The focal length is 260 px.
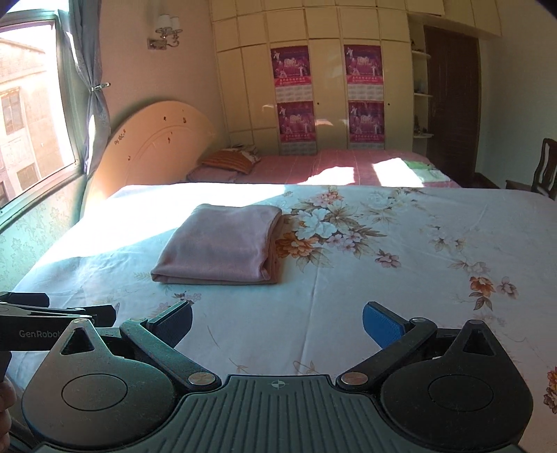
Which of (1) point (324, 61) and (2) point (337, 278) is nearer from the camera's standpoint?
(2) point (337, 278)

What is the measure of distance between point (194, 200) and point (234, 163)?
1.258 m

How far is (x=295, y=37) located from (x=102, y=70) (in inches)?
75.46

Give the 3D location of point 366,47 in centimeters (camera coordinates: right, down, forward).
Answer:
(87.9, -196.0, 197.4)

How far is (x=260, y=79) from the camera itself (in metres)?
2.338

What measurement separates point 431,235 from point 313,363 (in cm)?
40.6

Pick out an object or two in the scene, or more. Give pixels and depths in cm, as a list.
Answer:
- headboard (154, 147): 146.8 cm
- wardrobe doors (251, 86): 239.4 cm

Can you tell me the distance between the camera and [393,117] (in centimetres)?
235.4

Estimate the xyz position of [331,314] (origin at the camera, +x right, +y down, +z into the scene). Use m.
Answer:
(0.079, 0.108, 0.377)

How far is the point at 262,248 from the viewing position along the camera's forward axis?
46.8 centimetres

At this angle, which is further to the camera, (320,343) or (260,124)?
(260,124)

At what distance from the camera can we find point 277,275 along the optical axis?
47.0cm

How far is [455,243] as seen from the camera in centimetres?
48.2

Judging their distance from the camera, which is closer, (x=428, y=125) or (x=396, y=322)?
(x=396, y=322)

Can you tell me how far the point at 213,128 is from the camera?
2298mm

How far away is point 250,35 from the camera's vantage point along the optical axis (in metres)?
2.062

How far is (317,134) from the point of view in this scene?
8.511 ft

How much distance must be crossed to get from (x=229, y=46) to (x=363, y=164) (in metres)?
1.928
